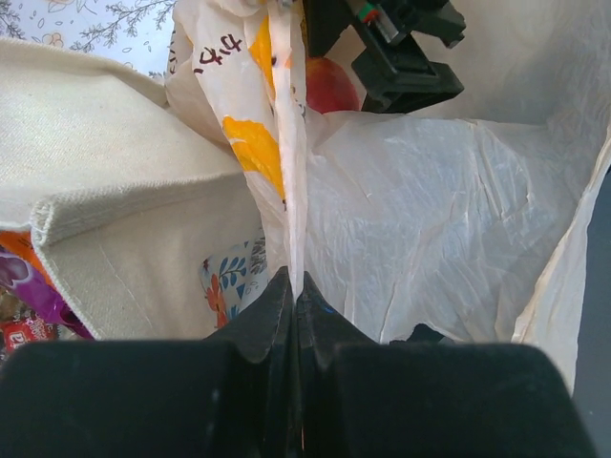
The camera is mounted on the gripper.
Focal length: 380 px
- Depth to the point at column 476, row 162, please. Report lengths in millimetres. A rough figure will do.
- 246 millimetres from the camera.
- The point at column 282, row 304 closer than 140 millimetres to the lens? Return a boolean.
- true
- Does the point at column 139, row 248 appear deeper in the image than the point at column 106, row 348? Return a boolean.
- true
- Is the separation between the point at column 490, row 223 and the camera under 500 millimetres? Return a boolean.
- true
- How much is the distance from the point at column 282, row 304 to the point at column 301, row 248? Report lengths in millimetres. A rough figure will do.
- Approximately 33 millimetres.
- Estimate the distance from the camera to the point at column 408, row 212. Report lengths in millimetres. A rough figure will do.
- The point at column 408, row 212 sits about 239 millimetres away.
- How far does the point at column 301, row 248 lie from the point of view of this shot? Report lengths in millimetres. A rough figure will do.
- Approximately 132 millimetres.
